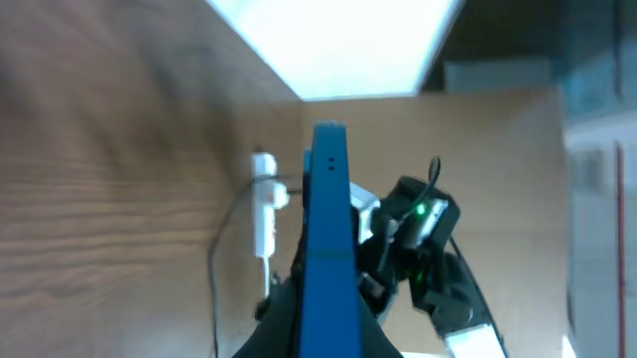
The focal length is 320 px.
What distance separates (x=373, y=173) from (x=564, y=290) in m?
0.642

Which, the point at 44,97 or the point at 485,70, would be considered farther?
the point at 485,70

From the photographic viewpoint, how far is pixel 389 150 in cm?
101.8

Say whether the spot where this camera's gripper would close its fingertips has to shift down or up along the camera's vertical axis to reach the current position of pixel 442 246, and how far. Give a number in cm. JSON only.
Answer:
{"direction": "down", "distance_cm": 3.6}

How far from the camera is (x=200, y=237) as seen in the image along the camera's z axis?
17.63 inches

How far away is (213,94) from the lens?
0.484 m

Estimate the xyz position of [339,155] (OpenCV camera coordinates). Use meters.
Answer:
(0.006, -0.008, 0.108)

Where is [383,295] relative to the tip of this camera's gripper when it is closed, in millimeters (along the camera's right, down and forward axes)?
(54, 66, 180)

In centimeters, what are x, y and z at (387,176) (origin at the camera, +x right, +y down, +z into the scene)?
(20.9, -1.0, 101.9)

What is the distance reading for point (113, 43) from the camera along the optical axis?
0.297 meters

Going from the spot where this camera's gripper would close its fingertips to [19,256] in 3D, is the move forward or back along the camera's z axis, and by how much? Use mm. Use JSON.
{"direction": "forward", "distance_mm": 122}

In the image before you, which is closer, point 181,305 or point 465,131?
point 181,305

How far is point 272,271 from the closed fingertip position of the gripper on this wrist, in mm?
692

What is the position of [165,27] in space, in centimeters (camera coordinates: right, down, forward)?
(-18.1, -17.7, 37.2)

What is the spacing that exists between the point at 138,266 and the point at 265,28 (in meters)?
0.435

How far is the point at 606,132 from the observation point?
7.925 ft

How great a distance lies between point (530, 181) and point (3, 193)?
3.566 ft

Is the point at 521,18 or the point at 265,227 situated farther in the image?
the point at 521,18

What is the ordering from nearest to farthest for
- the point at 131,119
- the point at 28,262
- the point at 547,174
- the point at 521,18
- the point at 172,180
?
the point at 28,262 → the point at 131,119 → the point at 172,180 → the point at 547,174 → the point at 521,18

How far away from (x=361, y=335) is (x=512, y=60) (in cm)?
320.8

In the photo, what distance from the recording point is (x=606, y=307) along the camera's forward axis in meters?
2.674

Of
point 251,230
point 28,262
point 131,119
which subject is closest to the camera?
point 28,262

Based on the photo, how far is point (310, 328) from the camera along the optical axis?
0.063 meters

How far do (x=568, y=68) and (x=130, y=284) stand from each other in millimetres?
3353

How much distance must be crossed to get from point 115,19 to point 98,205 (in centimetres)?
17.4

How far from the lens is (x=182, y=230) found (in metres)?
0.405

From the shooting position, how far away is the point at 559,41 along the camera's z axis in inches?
102.81
